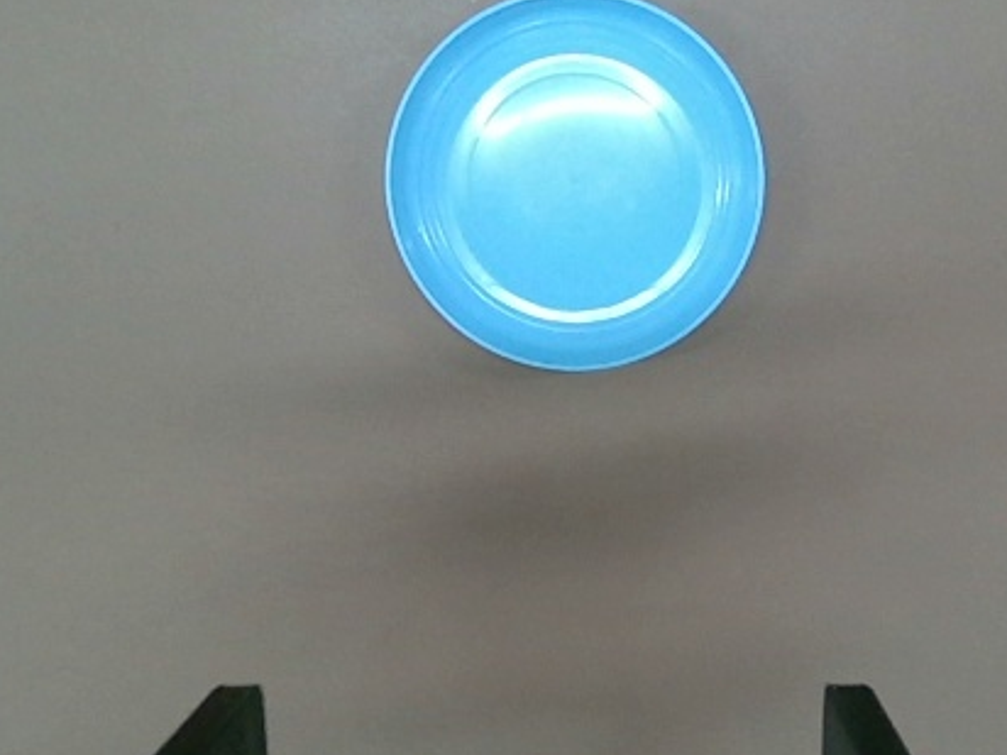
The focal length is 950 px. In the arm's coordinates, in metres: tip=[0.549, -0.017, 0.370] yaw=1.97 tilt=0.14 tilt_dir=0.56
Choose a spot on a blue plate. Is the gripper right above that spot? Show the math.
Blue plate: pixel (575, 179)
Going straight down, the gripper lands at: (572, 308)
Gap right in the image ≈ 0.003 m
Gap up in the image ≈ 0.069 m
Image right, in the arm's axes = (cos(yaw), sin(yaw)) = (cos(1.97), sin(1.97)) = (-0.389, 0.921)
Image up, in the arm's axes = (-sin(yaw), cos(yaw)) = (-0.921, -0.389)
Move = gap right × image right + gap up × image up = 0.003 × (-0.389, 0.921) + 0.069 × (-0.921, -0.389) = (-0.065, -0.024) m
New position = tip + move = (0.549, -0.017) + (-0.065, -0.024) = (0.484, -0.041) m
Distance to move = √((-0.065)² + (-0.024)²) = 0.069 m
Lined up (within 0.02 m)? 0.069 ≥ 0.02, so no
